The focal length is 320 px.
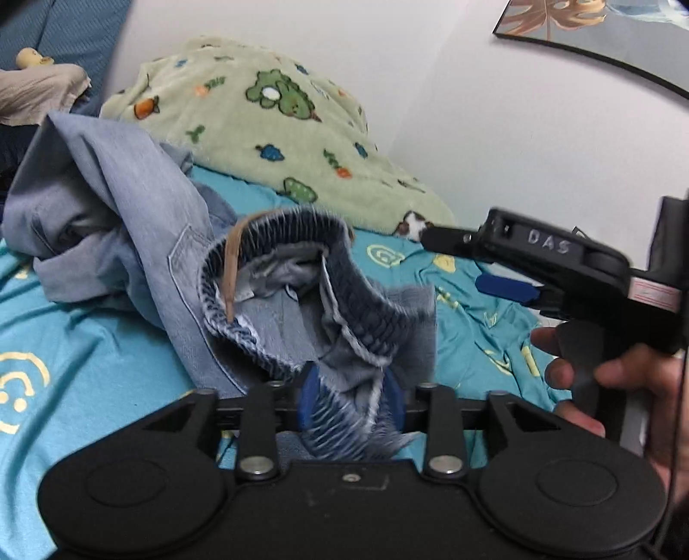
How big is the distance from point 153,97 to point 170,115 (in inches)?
2.54

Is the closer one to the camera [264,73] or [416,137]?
[264,73]

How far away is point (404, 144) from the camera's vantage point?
1.23 meters

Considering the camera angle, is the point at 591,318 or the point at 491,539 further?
the point at 591,318

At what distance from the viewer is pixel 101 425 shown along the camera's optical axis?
154mm

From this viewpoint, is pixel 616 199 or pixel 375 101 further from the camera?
pixel 375 101

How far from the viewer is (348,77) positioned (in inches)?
40.37

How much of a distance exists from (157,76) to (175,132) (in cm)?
22.8

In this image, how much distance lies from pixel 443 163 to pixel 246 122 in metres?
0.73

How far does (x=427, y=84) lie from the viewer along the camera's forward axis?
1102mm

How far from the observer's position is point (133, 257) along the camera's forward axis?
179 millimetres

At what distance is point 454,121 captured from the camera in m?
0.98

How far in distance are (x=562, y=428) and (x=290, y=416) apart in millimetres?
79

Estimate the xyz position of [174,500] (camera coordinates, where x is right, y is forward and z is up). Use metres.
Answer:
(-0.033, 0.044, -0.038)

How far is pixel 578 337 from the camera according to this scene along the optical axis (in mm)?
147

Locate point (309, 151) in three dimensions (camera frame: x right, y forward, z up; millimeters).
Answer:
(-86, 606, 295)

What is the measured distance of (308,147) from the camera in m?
0.60
